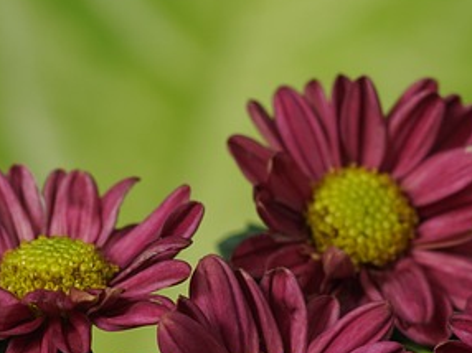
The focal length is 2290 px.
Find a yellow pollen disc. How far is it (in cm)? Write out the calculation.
Location: (53, 266)
Endpoints: (0, 268), (116, 266)
Apparent span = sqrt((116 - 0)**2 + (268 - 266)**2) = 116 px
Real span ~ 1.7 cm
Depth = focal length * real span / apparent span = 2290 * 1.7 / 116 = 33.6 cm
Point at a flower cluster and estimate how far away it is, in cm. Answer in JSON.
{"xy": [349, 309], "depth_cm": 34.7}
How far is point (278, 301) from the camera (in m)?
0.328
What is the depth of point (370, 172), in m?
0.364
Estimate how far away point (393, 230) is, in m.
0.356
